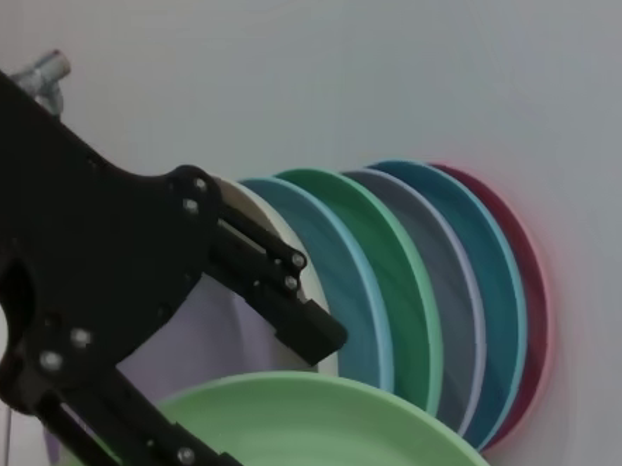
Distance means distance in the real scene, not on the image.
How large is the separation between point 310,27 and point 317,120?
0.070 metres

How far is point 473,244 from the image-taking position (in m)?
0.495

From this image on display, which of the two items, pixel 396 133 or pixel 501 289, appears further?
pixel 396 133

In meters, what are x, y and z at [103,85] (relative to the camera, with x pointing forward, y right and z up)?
(0.885, -0.210, 0.150)

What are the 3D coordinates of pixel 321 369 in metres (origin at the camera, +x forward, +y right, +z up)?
(0.369, 0.005, -0.059)

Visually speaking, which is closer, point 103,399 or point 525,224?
point 103,399

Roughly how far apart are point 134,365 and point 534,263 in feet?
0.782

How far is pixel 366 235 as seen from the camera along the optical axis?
1.479 feet

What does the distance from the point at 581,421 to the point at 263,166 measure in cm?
34.4

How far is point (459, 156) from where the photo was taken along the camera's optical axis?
0.561 m

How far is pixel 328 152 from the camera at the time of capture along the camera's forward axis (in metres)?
0.664

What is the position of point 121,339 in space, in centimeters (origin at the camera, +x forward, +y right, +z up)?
(22.8, -4.9, -2.8)

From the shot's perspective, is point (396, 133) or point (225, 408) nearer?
point (225, 408)

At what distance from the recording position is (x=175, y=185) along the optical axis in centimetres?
23.7

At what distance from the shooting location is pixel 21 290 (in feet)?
0.745

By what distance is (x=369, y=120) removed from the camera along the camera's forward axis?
0.621m

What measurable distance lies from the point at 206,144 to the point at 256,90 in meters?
0.093

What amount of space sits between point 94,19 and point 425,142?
442mm

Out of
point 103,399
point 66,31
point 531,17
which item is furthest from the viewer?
point 66,31

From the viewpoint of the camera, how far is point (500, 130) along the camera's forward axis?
1.744ft

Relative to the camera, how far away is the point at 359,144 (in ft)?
2.080

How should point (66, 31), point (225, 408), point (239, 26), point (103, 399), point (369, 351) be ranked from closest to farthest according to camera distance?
point (103, 399) < point (225, 408) < point (369, 351) < point (239, 26) < point (66, 31)

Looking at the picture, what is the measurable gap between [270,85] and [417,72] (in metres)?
0.160
